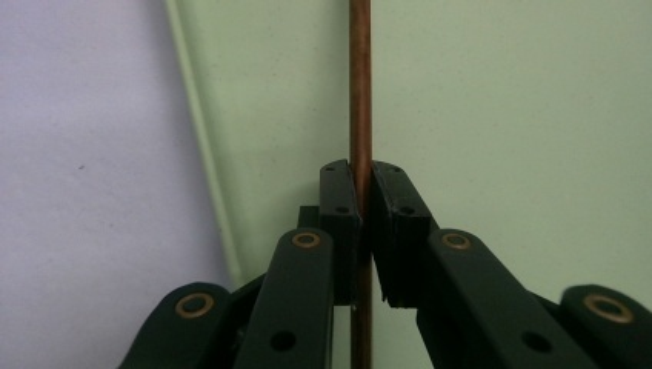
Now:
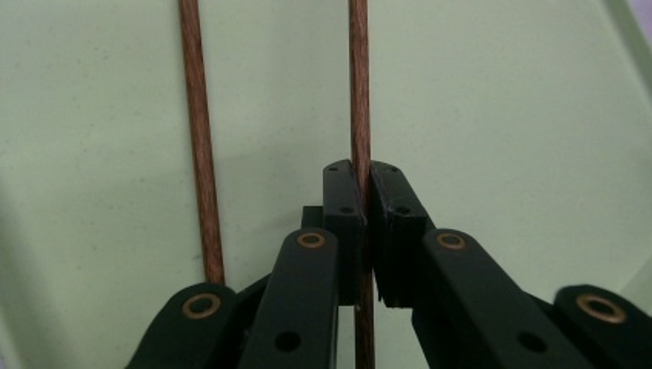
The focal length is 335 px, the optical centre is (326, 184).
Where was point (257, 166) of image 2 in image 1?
[409, 115]
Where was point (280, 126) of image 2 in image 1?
[432, 82]
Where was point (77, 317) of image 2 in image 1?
[258, 215]
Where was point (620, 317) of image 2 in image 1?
on the gripper
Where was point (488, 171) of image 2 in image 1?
[615, 162]
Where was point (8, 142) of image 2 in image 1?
[221, 57]
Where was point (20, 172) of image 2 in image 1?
[228, 84]
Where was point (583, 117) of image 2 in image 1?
out of view
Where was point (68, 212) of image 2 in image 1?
[258, 125]
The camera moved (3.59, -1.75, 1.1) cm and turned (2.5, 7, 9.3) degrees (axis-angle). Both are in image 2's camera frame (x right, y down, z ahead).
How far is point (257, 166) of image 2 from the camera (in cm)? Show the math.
In image 1: (409, 115)
Lens distortion: small
Corrected for the turn = (409, 115) rotated by (-2.5, -7, -9.3) degrees = (356, 122)
Parallax in x = 356 − 257 = 99 px
Pixels from centre = 356 − 326 = 30 px
Depth = (focal length × move right − pixels from centre × move ahead) / parallax = (335 × 3.59 − 30 × 1.1) / 99 = (1202.65 − 33) / 99 = 1169.65 / 99 = 11.8 cm
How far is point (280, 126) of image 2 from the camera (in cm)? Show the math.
In image 1: (432, 82)
Lens distortion: small
Corrected for the turn = (432, 82) rotated by (-2.5, -7, -9.3) degrees = (372, 88)
Parallax in x = 372 − 280 = 92 px
Pixels from centre = 372 − 326 = 46 px
Depth = (focal length × move right − pixels from centre × move ahead) / parallax = (335 × 3.59 − 46 × 1.1) / 92 = (1202.65 − 50.6) / 92 = 1152.05 / 92 = 12.5 cm
